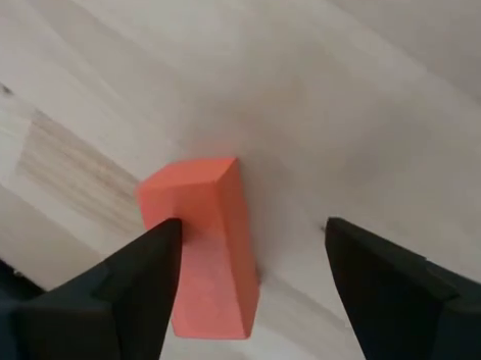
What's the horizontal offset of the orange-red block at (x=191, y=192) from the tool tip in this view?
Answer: Approximately 2.2 cm left.
